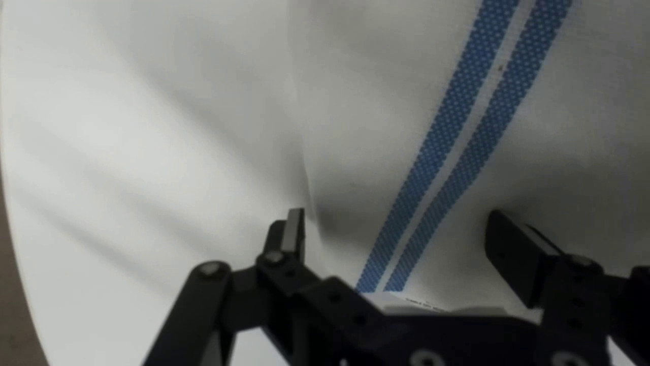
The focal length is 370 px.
Of the spot at pixel (515,333) and the spot at pixel (236,194), the camera is closer to the spot at pixel (515,333).
Of the towel at (366,127) and the spot at pixel (463,26), the camera is closer to the spot at pixel (463,26).
Of the spot at pixel (171,299) and the spot at pixel (160,96), the camera is closer to the spot at pixel (160,96).
Measured from the camera, the spot at pixel (449,281) is 7.0 inches away.
The segment joining the towel at (366,127) and the spot at pixel (515,333) has a length of 3.5 inches.
The vector from the spot at pixel (160,96) to the spot at pixel (236,194) has a length of 2.1 inches.
Looking through the camera, the spot at pixel (30,161) is about 6.6 inches away.
A straight line from the spot at pixel (463,26) to the spot at pixel (449,281) would be 4.5 inches long.
